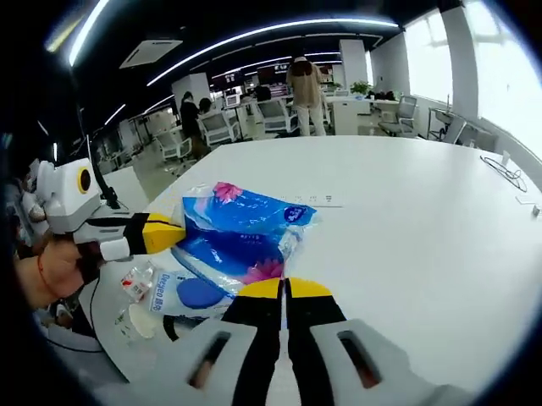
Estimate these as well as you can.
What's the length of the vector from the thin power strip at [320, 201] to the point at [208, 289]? 34.2 centimeters
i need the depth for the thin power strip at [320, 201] 46.5 centimeters
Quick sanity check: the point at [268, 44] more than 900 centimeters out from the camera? nope
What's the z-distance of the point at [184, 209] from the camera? 16.8 centimeters
